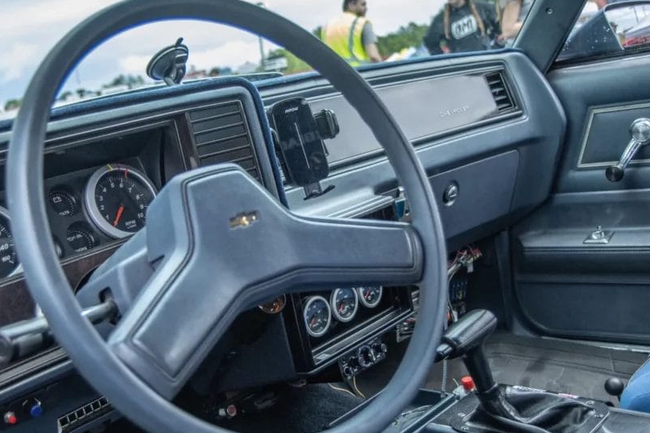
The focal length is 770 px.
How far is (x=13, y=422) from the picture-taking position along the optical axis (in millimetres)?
1387

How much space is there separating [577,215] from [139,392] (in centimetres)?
226

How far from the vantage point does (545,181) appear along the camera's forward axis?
2.83 m

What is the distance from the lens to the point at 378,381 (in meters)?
2.60

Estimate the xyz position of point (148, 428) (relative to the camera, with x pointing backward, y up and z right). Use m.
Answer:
(-0.83, -0.23, -0.19)

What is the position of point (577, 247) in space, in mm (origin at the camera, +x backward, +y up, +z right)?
(-2704, -107, 861)

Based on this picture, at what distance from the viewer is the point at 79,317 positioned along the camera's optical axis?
2.72 feet

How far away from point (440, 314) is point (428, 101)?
4.83 feet

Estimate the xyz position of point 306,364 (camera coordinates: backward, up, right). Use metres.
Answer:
(-1.80, -0.35, -0.04)

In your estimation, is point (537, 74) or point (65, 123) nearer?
point (65, 123)

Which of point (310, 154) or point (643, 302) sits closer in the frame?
point (310, 154)

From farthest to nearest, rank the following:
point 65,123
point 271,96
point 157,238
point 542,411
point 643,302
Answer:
point 643,302
point 271,96
point 542,411
point 65,123
point 157,238

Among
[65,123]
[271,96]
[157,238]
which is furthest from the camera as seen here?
[271,96]

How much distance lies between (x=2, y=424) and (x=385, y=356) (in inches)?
44.2

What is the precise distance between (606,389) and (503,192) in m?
0.85

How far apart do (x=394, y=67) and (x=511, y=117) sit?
539 mm

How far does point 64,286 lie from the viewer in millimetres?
843

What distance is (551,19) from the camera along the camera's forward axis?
277 centimetres

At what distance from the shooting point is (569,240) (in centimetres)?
275

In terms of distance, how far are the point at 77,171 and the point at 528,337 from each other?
187 centimetres

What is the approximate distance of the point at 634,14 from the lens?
2.67m

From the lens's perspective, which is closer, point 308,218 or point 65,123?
point 308,218

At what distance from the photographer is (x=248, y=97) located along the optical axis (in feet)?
5.50
